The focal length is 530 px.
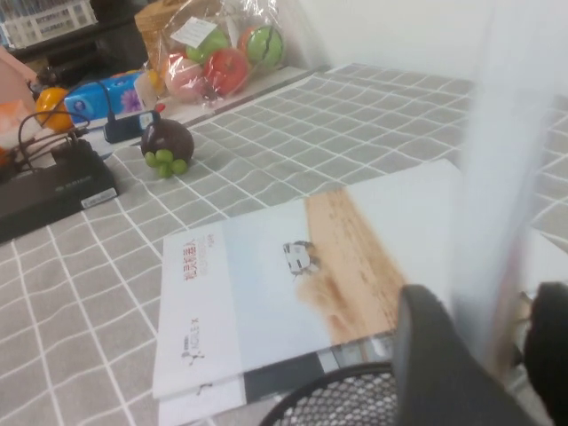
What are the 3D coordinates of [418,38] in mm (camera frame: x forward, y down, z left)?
(784, -263, -206)

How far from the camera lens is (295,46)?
3.521 ft

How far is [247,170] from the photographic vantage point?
625mm

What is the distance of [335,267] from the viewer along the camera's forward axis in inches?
16.33

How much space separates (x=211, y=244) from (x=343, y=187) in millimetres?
143

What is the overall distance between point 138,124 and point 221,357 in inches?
24.18

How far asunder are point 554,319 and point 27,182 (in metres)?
0.673

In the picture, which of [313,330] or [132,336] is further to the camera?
[132,336]

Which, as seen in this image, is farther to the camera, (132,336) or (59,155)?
(59,155)

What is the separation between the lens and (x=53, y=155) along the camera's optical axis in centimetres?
81.9

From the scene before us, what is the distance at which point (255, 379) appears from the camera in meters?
0.333

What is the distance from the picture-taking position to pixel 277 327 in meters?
0.368

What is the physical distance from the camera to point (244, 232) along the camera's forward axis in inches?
19.47

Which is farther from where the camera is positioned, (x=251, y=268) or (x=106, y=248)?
(x=106, y=248)

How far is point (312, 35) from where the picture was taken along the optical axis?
3.305 feet

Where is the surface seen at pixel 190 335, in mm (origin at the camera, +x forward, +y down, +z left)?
(382, 83, 61)

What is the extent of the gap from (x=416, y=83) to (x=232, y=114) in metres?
0.280
